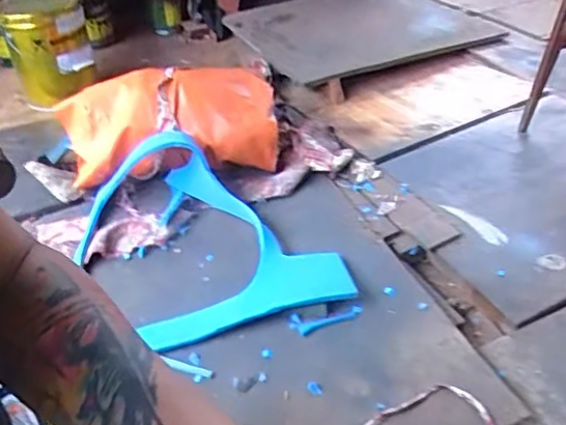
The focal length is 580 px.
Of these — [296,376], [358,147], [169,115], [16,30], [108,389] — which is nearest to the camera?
[108,389]

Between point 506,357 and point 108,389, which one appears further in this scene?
point 506,357

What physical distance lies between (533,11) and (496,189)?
1365mm

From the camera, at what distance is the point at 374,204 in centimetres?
148.0

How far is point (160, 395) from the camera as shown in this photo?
1.001 feet

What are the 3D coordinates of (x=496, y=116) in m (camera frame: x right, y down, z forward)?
(0.639, -0.288, 1.741)

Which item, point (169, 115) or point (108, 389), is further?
point (169, 115)

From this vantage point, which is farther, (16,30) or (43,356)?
(16,30)

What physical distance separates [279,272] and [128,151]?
21.97 inches

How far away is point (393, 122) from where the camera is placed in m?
1.86

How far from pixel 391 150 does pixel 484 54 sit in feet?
2.80

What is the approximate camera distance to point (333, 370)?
1.09 metres

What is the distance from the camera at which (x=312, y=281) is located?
1.23 meters

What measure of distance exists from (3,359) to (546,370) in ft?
3.30

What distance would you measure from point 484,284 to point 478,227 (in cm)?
17.1

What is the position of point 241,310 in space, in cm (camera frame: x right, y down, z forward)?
(-8.9, 20.8, 123.2)

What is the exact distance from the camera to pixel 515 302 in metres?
1.21

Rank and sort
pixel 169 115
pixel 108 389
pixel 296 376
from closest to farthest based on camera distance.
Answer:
pixel 108 389, pixel 296 376, pixel 169 115

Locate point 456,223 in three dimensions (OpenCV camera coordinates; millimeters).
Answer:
(419, 26, 1400)

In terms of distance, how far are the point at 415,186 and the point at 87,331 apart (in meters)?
1.31

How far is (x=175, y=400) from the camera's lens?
0.30m

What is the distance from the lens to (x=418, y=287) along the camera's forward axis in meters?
1.24

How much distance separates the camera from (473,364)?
105.6cm
